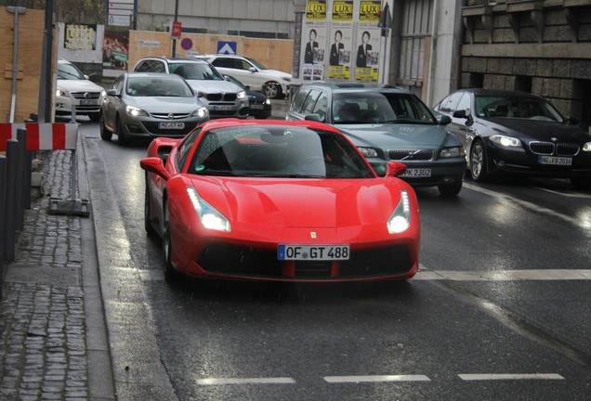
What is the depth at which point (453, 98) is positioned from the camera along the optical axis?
21109 millimetres

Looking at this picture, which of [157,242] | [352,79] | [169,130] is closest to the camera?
[157,242]

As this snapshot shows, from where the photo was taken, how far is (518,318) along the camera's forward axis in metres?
8.10

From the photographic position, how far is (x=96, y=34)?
6350cm

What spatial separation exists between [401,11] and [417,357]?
3742 centimetres

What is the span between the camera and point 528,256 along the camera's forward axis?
1098cm

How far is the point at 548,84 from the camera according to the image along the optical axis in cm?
2912

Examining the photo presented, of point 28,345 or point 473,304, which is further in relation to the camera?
point 473,304

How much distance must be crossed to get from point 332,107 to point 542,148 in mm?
3569

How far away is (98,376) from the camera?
6164 millimetres

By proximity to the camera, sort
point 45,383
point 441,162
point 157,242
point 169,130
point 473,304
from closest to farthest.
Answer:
1. point 45,383
2. point 473,304
3. point 157,242
4. point 441,162
5. point 169,130

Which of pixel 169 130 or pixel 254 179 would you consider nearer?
pixel 254 179

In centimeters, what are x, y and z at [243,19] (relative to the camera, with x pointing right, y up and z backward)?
(-339, 1195, -7638)

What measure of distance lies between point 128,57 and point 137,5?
12.9 meters

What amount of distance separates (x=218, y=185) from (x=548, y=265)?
132 inches

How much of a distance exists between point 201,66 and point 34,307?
25398 mm

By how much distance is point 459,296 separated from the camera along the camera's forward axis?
29.1 feet

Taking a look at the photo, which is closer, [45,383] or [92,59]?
[45,383]

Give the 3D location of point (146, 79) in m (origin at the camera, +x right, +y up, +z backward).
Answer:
(-3.24, 2.64, -25.23)

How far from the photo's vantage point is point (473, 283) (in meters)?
9.45

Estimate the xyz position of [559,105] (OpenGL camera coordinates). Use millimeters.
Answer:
(6457, 2327, -28359)

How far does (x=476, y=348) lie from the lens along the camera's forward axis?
718 centimetres

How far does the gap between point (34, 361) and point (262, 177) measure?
338 centimetres
